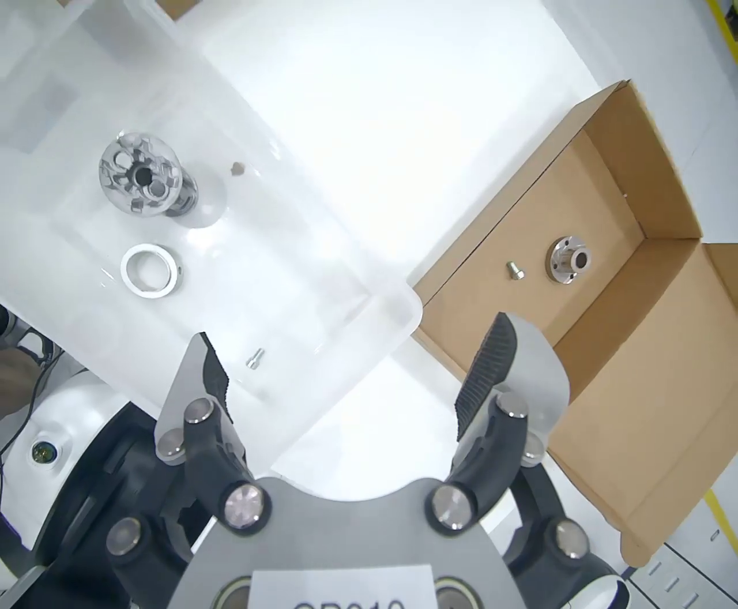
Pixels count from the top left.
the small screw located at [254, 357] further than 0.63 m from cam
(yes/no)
No
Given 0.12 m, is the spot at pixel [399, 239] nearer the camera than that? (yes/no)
No
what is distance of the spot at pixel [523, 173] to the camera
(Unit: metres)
Its depth is about 0.274 m.
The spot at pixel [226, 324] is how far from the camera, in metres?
That's 0.275 m.
